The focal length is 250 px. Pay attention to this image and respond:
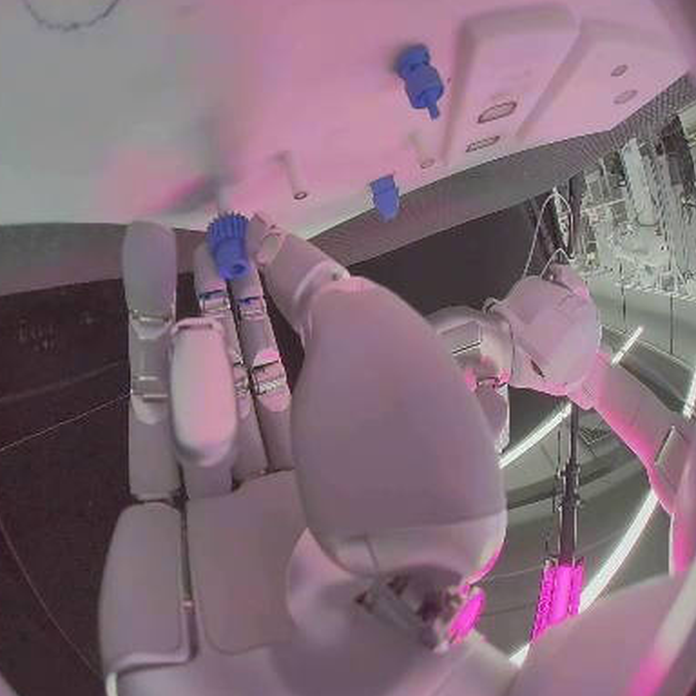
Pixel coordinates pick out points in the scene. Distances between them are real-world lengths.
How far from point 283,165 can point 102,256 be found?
4.90 inches

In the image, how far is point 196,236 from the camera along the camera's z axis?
146 mm

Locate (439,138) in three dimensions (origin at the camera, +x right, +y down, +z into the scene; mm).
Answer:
(63, -106, 130)

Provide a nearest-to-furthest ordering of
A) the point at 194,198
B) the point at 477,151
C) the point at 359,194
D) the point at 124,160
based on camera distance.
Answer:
the point at 124,160 < the point at 194,198 < the point at 477,151 < the point at 359,194

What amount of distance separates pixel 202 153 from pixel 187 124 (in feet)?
0.06

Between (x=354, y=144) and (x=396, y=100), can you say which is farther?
(x=354, y=144)

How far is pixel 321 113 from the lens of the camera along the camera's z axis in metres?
0.08

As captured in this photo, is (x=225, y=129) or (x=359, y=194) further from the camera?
(x=359, y=194)

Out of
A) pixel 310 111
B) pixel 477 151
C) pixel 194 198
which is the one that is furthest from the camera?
pixel 477 151

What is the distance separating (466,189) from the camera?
0.28 m

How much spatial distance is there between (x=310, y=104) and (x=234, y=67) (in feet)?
0.12

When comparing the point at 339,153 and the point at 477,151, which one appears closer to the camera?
the point at 339,153

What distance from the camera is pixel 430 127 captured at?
11.5 cm

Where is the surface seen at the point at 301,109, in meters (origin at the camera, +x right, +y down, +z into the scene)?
(-0.016, -0.075, 0.076)

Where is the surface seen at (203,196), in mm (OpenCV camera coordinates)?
(-74, -63, 102)

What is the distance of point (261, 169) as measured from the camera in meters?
0.10

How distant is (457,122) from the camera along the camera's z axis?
10.2cm

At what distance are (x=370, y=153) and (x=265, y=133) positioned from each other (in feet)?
0.23

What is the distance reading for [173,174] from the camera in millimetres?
75

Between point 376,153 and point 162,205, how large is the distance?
12.4cm

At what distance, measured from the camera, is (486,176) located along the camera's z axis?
0.24 metres

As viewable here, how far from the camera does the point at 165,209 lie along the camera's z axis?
0.09 m
